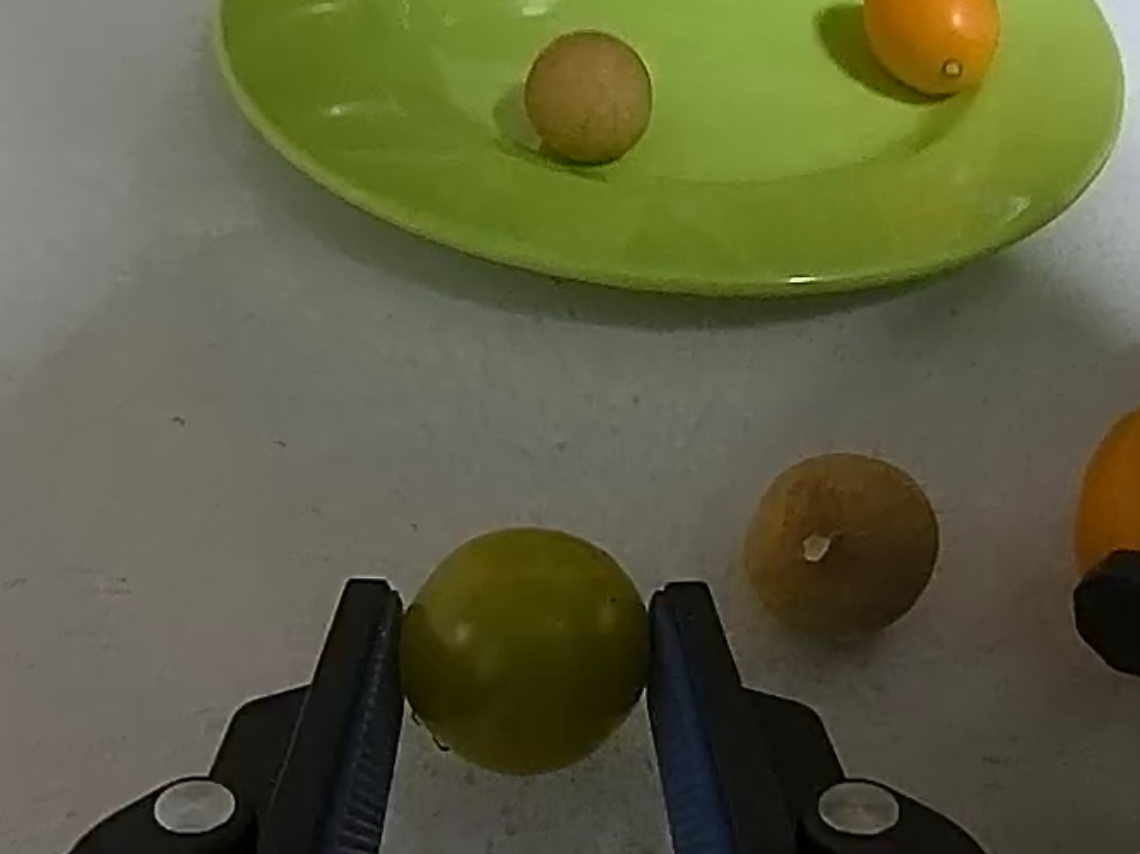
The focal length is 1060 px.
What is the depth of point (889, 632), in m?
0.152
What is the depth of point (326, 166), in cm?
19.4
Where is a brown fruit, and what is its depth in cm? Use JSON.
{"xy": [844, 529], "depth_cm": 13.8}
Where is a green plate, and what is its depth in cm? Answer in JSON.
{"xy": [387, 12], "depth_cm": 25.3}
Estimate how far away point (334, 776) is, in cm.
8.7
